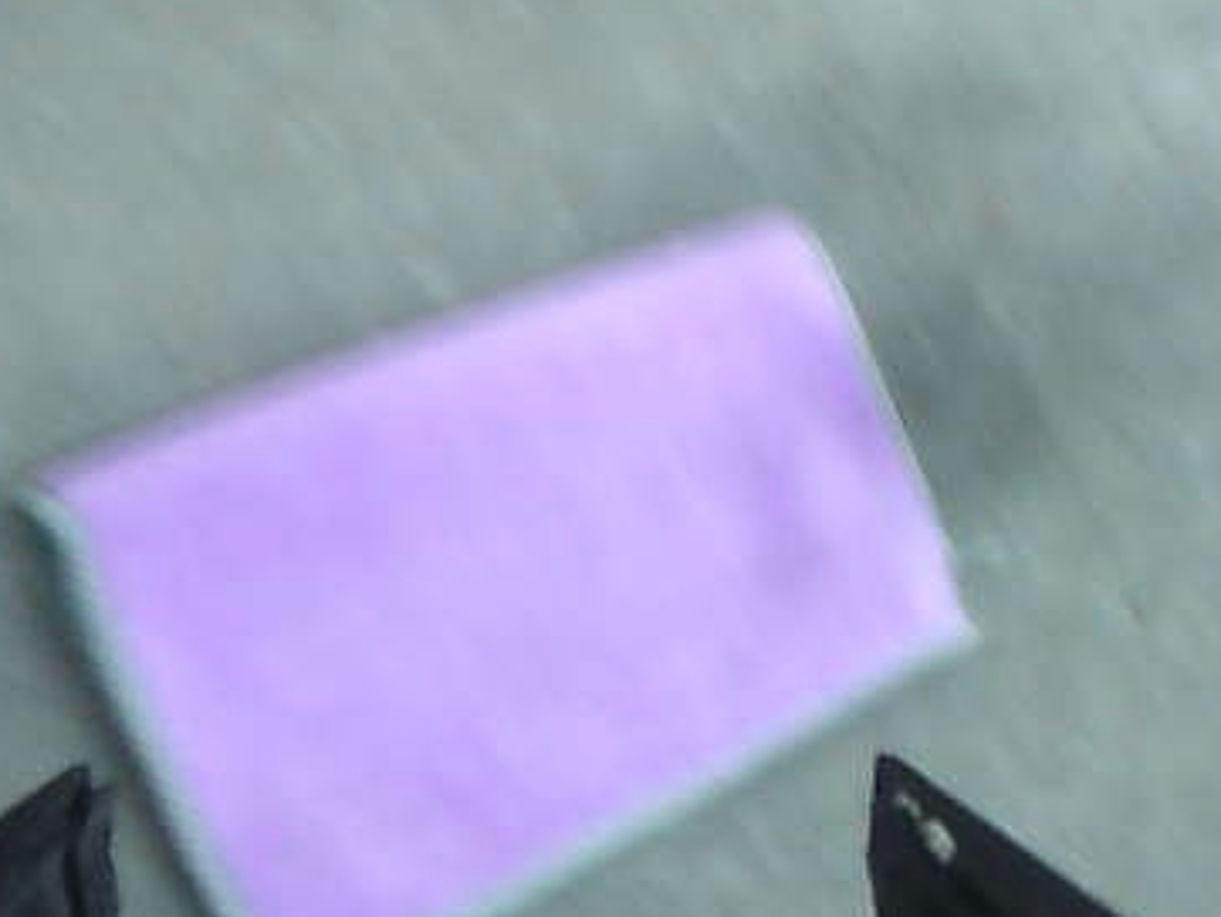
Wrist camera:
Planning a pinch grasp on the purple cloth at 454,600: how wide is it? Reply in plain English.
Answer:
For the purple cloth at 454,600, the width is 13.4cm.
